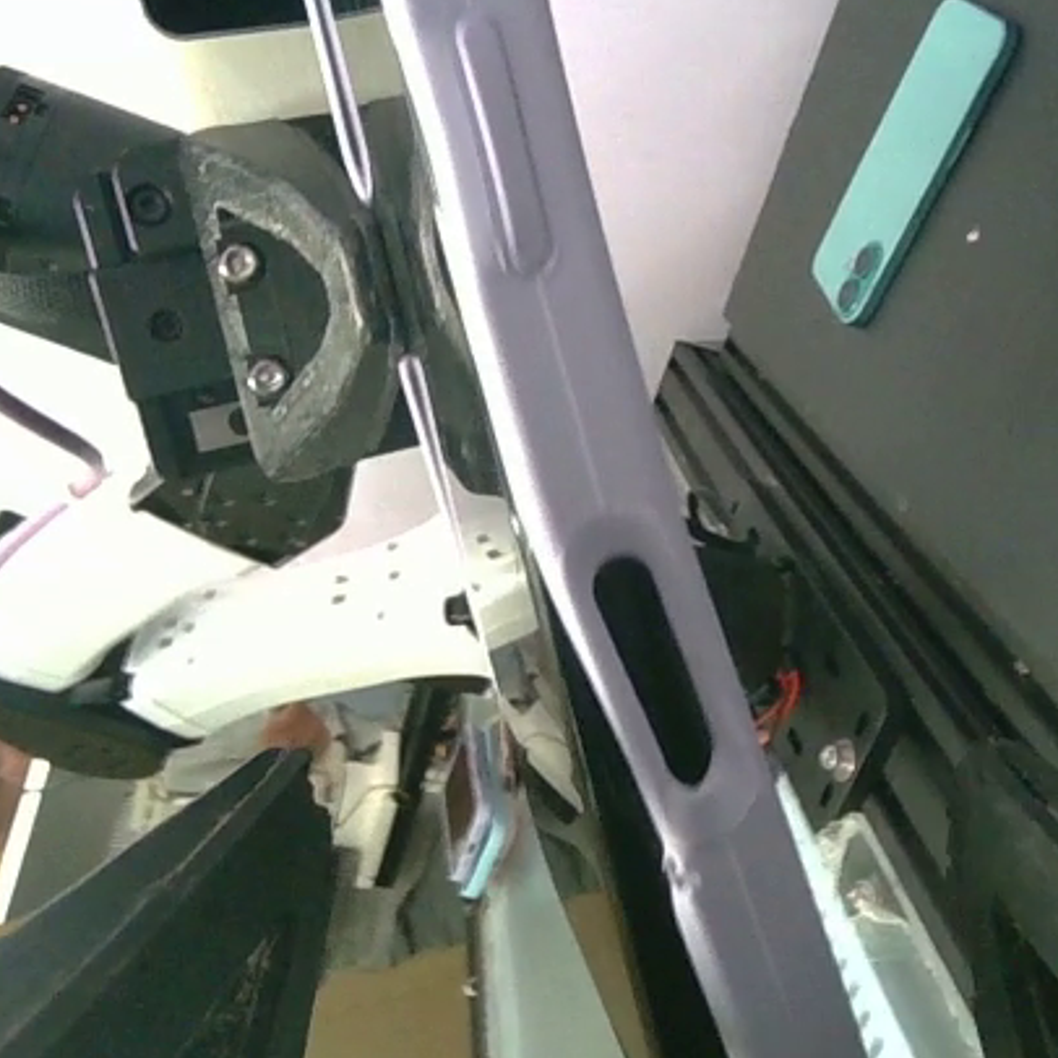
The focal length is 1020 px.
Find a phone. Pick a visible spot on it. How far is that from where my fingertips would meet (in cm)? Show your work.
Where the fingertips would meet: pixel (641, 796), depth ≈ 9.6 cm
Phone: pixel (968, 48), depth ≈ 43.5 cm
Forward = object depth - fingertip depth = 43.5 - 9.6 = 33.9 cm
Right of the fingertips ≈ 15.0 cm
Down from the fingertips ≈ -20.2 cm
Total distance = √(forward² + right² + down²) = √(33.9² + 15.0² + (-20.2)²) = 42.2 cm
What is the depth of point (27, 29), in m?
0.569
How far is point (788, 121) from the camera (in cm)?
68.9
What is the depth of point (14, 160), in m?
0.249
